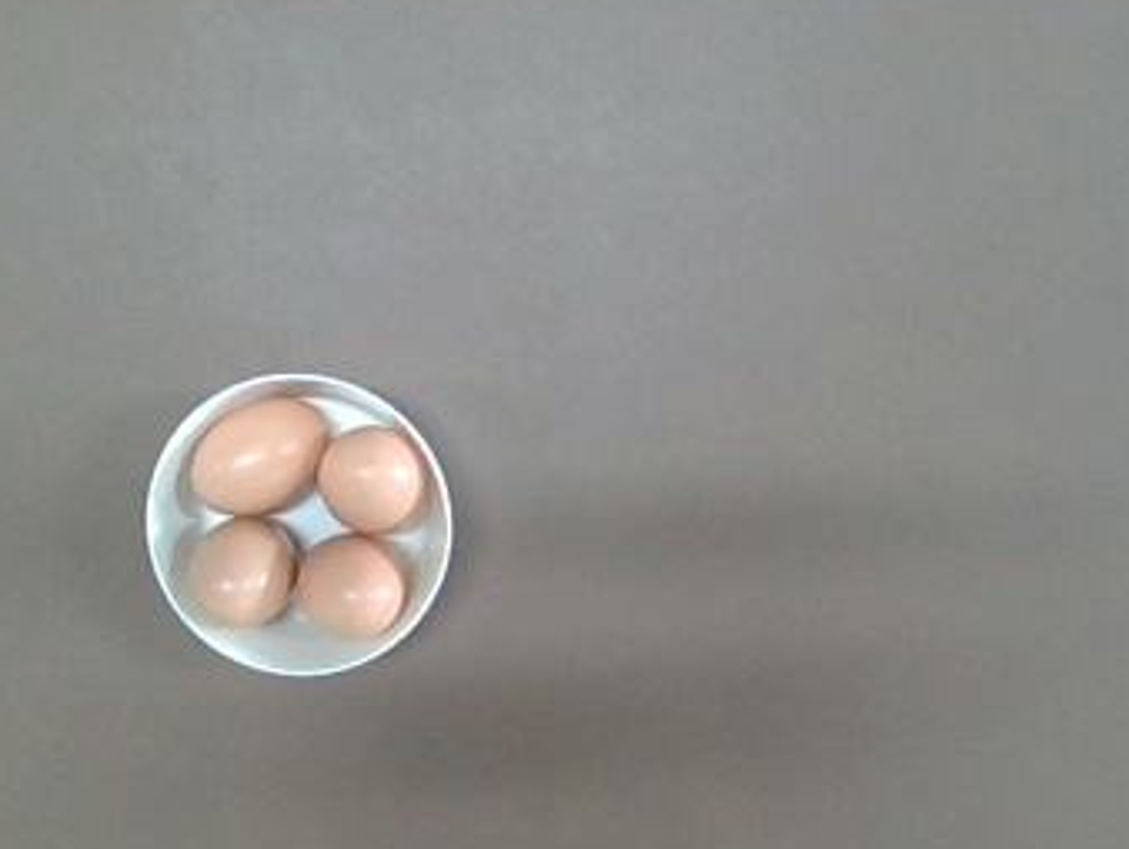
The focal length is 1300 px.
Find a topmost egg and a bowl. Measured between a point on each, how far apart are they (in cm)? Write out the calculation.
Topmost egg: pixel (252, 466), depth: about 50.4 cm
Bowl: pixel (288, 643), depth: about 51.7 cm
Gap across the image: about 7.1 cm
Depth gap = 51.7 - 50.4 = 1.3 cm
Total distance = sqrt(gap across the image^2 + depth gap^2) = sqrt(7.1^2 + 1.3^2) = 7.2 cm
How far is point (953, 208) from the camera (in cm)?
52.7
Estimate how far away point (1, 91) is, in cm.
52.1
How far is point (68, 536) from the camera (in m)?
0.549
